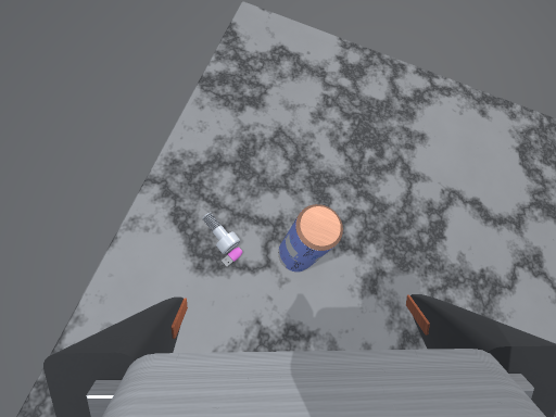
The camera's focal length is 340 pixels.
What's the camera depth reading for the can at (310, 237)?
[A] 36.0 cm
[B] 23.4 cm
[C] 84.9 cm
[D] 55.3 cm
[A] 36.0 cm
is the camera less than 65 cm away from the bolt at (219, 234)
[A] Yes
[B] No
[A] Yes
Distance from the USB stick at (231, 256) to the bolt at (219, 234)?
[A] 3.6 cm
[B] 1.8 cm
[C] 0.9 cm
[A] 3.6 cm
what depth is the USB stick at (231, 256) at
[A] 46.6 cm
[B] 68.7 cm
[A] 46.6 cm
